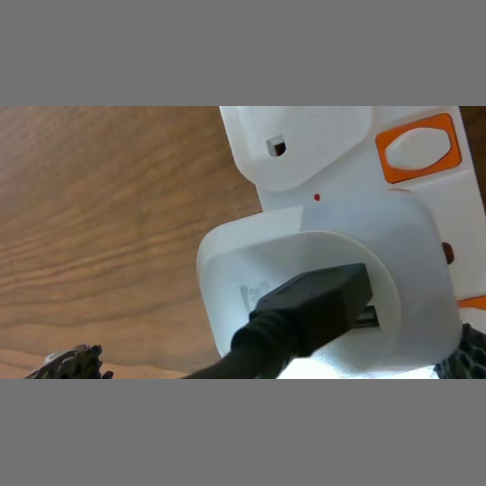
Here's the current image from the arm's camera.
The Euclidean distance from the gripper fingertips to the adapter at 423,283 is 50 mm.
